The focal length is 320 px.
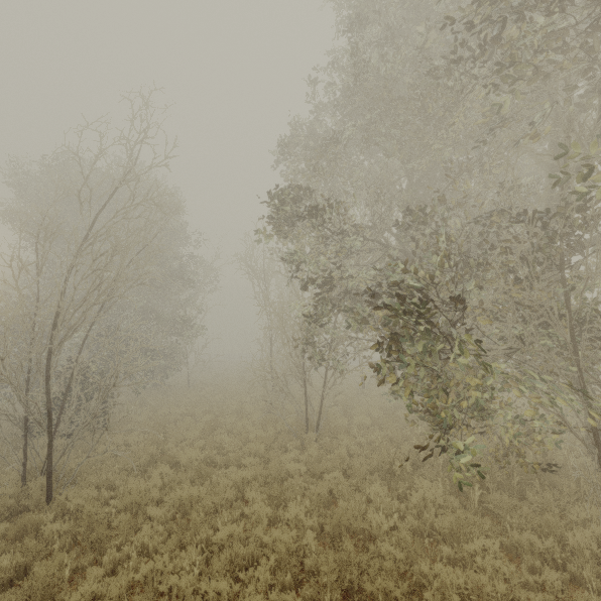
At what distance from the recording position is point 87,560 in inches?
233

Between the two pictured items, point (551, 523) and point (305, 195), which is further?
point (305, 195)

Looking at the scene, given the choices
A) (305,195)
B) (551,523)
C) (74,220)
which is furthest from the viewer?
(74,220)

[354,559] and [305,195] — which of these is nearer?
[354,559]

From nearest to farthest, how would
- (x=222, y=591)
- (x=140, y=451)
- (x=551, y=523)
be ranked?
(x=222, y=591) < (x=551, y=523) < (x=140, y=451)

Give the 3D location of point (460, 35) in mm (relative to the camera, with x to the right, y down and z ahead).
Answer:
(2648, -4401, 5276)

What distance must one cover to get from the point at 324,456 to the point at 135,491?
4941 mm

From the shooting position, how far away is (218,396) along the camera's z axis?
59.1 ft

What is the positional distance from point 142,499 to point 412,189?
1141 centimetres

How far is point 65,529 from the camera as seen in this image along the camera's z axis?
650 cm

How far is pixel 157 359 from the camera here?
2081 centimetres

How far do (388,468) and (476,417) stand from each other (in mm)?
3022

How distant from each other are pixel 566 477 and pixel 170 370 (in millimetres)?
20577

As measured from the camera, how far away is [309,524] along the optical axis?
20.4ft

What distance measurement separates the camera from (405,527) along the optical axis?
5949 millimetres

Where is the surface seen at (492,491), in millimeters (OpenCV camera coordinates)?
(4132, 4104, 7121)

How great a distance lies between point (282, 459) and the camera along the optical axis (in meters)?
9.39

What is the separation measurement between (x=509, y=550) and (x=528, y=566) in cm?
56

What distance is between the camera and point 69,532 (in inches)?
262

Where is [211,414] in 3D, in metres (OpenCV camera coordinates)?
(-3.89, 4.95, 14.12)

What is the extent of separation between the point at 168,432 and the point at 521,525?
37.6 ft

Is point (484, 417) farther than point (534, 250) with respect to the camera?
Yes

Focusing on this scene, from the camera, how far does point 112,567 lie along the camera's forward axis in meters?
5.68
